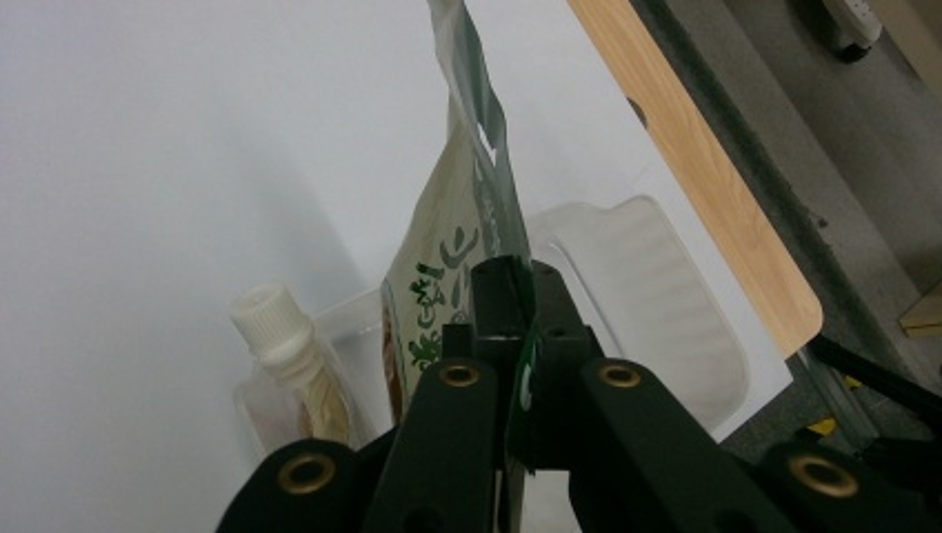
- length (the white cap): 3.0 cm
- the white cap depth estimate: 13.2 cm
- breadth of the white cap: 1.6 cm
